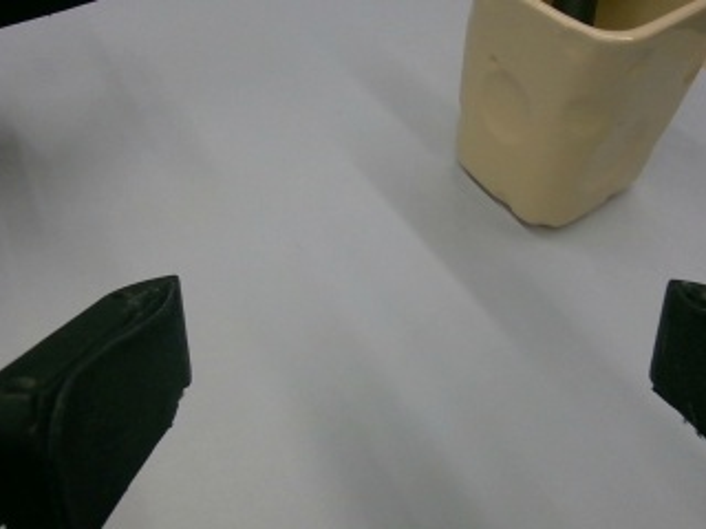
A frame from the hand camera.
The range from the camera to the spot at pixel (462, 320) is 22 cm.
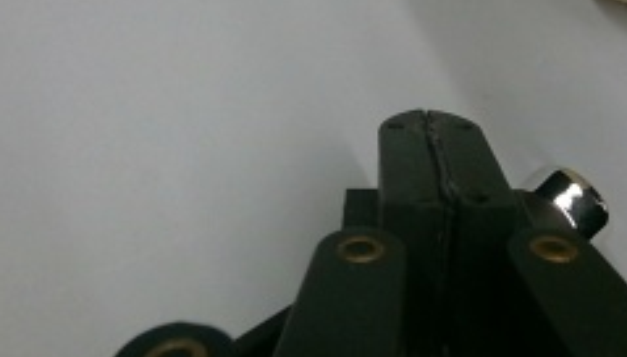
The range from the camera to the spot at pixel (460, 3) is 14 cm.
